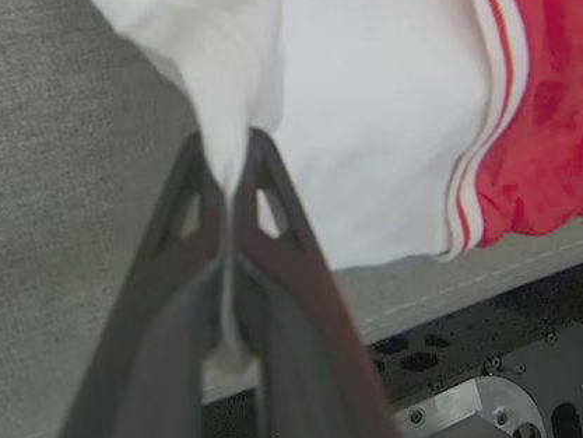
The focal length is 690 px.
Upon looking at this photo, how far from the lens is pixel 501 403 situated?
40.2cm

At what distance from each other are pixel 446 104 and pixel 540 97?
0.050 meters

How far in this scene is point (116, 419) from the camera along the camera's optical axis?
0.064 m

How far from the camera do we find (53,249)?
159 mm

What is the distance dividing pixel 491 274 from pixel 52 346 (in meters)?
0.136

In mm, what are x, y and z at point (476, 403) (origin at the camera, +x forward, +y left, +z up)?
(394, -95, -95)

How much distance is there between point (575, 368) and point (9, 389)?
0.346 metres

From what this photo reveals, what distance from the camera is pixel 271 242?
8.3cm

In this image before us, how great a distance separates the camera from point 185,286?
0.077m

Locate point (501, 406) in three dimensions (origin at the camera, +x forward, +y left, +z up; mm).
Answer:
(402, -110, -98)

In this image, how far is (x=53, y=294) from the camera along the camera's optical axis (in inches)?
6.40

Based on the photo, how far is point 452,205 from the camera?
0.619 ft

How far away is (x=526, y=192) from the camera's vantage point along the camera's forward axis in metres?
0.210

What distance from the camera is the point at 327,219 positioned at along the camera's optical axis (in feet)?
0.566

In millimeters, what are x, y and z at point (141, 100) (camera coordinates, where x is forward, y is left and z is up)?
(157, 35, 28)

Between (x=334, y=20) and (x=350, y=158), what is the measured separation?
32 millimetres

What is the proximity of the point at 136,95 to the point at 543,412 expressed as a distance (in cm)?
34.0
